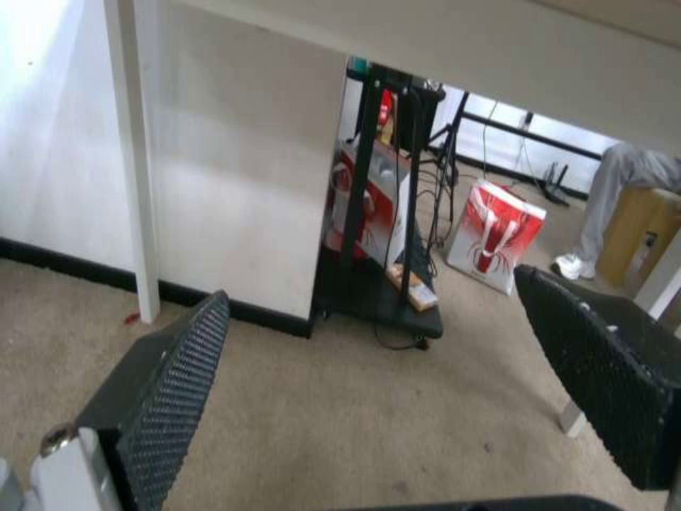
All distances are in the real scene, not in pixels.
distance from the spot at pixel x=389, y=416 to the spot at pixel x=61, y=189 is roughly 942 millimeters
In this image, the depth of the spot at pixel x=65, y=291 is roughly 909 millimeters.
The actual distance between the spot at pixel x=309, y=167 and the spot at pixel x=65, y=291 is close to 707 millimeters.
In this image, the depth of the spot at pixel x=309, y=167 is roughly 820 millimeters.
